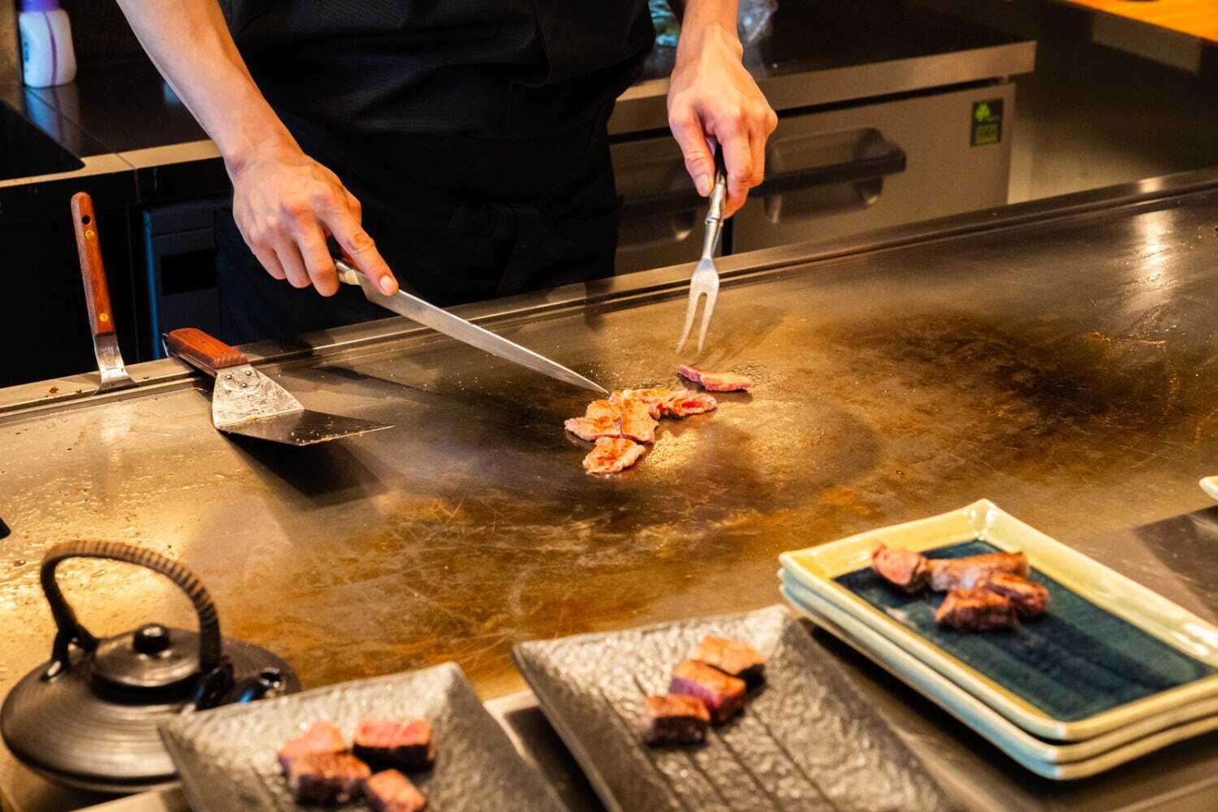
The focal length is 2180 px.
<question>What's the range from the camera to the seared steak piece located at [974, 570]?</question>
<answer>Roughly 1.4 metres.</answer>
<question>What distance separates the metal spatula located at [257, 396] from the camera?</question>
<answer>Roughly 1.7 metres.</answer>
<question>So which is further, the point at [800, 108] or the two-pronged fork located at [706, 262]?</question>
<answer>The point at [800, 108].</answer>
<question>The point at [218, 112] and the point at [878, 550]: which one is nearer to the camera?</question>
<answer>The point at [878, 550].</answer>
<question>What's the distance between the metal spatula located at [257, 396] and the point at [800, 108]?</question>
<answer>Roughly 1.1 metres.</answer>
<question>Checking: how far is the point at [917, 423] from my camera right now?</question>
<answer>Roughly 1.7 metres.</answer>
